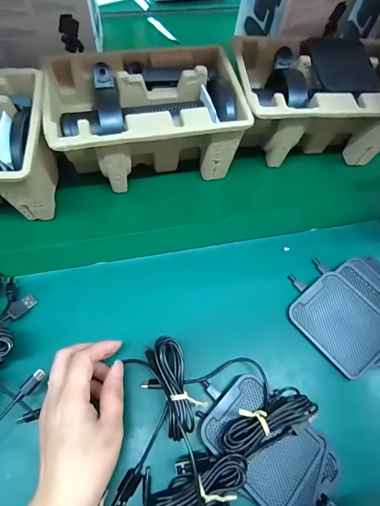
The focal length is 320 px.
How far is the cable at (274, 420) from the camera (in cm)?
28.9
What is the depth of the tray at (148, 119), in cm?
40.7
